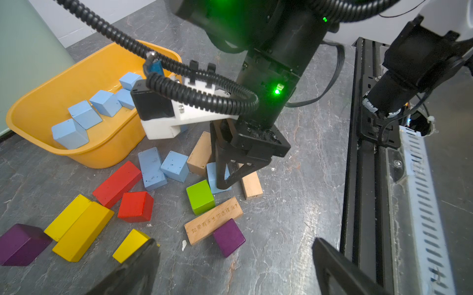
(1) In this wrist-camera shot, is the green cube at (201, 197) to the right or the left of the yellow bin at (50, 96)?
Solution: right
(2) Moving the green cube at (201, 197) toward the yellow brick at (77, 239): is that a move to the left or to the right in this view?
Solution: left
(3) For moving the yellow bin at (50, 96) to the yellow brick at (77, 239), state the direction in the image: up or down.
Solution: down
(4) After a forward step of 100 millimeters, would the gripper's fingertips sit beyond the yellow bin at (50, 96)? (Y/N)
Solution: N
